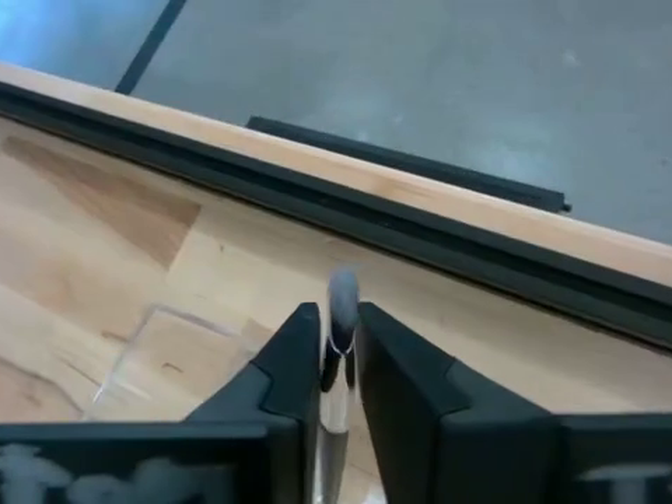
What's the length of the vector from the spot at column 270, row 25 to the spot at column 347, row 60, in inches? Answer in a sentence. Measured in 3D, the distance from the spot at column 270, row 25 to the spot at column 347, row 60 is 10.3 inches.
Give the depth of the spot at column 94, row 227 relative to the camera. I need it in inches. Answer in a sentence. The spot at column 94, row 227 sits 10.0 inches from the camera.
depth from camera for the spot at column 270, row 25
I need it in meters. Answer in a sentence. The distance between the lens and the spot at column 270, row 25 is 1.192 meters.
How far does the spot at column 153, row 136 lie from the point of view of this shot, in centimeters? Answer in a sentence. Seen from the camera, the spot at column 153, row 136 lies at a depth of 24.5 centimeters.
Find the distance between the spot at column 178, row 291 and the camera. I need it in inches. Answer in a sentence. The spot at column 178, row 291 sits 9.0 inches from the camera.
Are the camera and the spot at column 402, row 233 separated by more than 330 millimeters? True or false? false
